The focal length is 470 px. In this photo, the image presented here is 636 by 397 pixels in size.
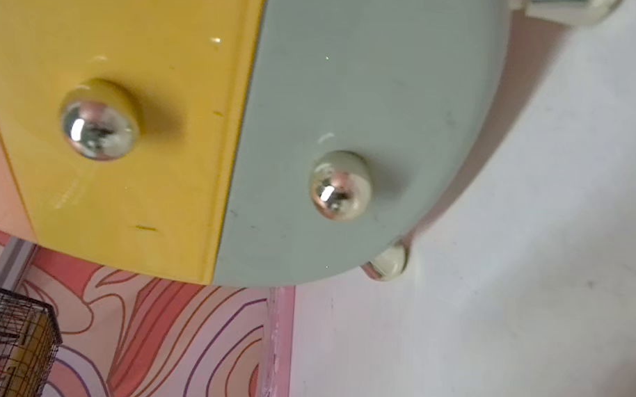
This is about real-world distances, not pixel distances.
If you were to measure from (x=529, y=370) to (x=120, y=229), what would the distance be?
160mm

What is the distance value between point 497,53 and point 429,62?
20 mm

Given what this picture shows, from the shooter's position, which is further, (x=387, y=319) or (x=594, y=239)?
(x=387, y=319)

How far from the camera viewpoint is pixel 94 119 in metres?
0.137

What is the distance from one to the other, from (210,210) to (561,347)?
128 mm

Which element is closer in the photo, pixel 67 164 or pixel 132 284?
pixel 67 164

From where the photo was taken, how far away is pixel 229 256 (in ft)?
0.680

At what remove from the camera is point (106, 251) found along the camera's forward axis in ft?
0.696

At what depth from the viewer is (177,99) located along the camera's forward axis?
5.58 inches

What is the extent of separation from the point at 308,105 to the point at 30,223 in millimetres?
130

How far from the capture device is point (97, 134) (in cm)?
13.9

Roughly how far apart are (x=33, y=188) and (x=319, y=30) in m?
0.122

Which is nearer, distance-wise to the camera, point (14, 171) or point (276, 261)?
point (14, 171)

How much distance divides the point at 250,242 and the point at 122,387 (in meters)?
0.563

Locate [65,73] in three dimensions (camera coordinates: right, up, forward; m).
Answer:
(-0.068, 0.031, 0.139)

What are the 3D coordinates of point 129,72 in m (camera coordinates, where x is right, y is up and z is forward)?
(-0.050, 0.032, 0.137)

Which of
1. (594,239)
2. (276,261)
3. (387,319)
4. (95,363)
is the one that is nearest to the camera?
(594,239)

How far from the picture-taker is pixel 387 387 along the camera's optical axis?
0.242 m

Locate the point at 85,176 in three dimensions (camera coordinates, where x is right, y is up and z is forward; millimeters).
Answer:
(-78, 6, 172)

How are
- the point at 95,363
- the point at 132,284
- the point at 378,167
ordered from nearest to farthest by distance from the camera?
the point at 378,167 < the point at 95,363 < the point at 132,284

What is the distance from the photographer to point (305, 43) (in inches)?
4.98

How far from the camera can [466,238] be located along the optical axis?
191 millimetres

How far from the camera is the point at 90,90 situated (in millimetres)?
137
